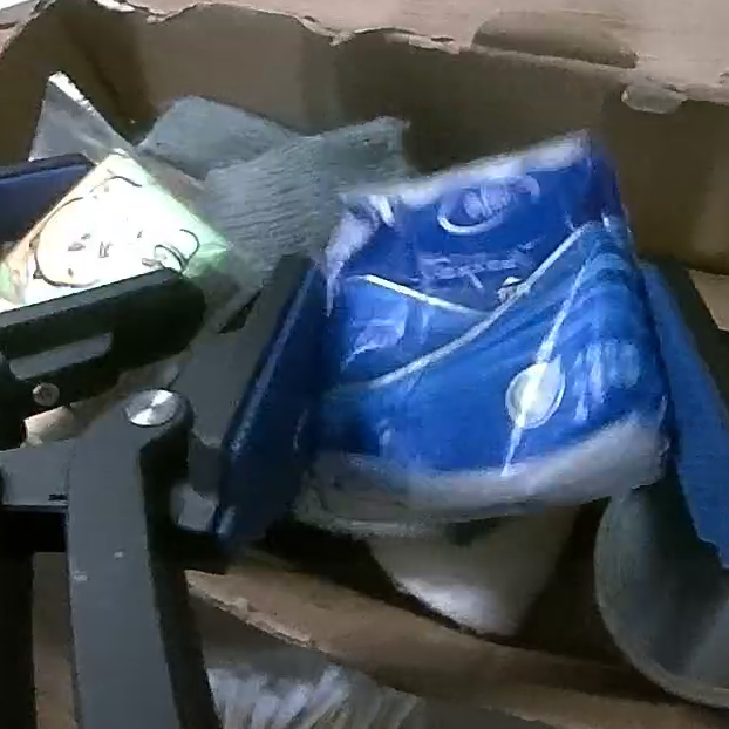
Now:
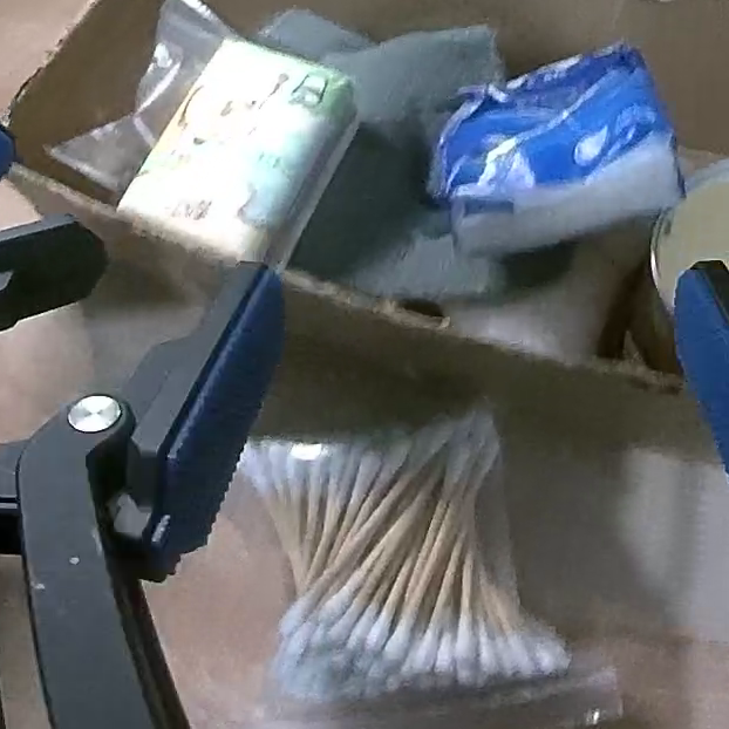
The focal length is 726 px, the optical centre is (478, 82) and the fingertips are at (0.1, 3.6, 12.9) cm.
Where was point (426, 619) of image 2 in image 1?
out of view
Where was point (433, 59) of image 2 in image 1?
[330, 166]
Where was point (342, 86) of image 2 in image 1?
[213, 247]
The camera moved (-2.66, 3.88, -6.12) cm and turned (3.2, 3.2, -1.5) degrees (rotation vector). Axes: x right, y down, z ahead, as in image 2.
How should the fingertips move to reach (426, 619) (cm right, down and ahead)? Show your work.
Same point in image 1: out of view, so can't triangulate
Estimated depth ≈ 13.1 cm
Right of the camera ≈ -1.2 cm
Down from the camera ≈ 12.2 cm
From the fingertips = (right, down, depth) - fingertips = (-1.2, 12.2, 13.1) - (0.1, 3.6, 12.9) = (-1.3, 8.6, 0.2) cm
If I closed now, would that point be between the fingertips? no
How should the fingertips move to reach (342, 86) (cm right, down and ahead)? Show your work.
Same point in image 1: (213, 247)
Lens distortion: significant, but it mostly cancels in the depth
With the camera's turn undone = (213, 247) rotated by (-3.2, -3.2, 1.5) degrees = (157, 287)
Shift in y = 287 - 86 = 201 px
Pixels from centre = 287 - 82 = 205 px
Depth = (focal length * move down - pixels from centre * move ahead) / shift = (726 * 3.88 - 205 * (-6.12)) / 201 = (2816.88 - (-1254.6)) / 201 = 4071.48 / 201 = 20.3 cm
Right of the camera = (x - centre x) * depth / focal length = (342 - 478) * 20.3 / 726 = -3.8 cm
Down from the camera = (y - centre y) * depth / focal length = (86 - 82) * 20.3 / 726 = 0.1 cm
From the fingertips = (right, down, depth) - fingertips = (-3.8, 0.1, 20.3) - (0.1, 3.6, 12.9) = (-3.9, -3.5, 7.4) cm
If I closed now, would that point be between the fingertips? no
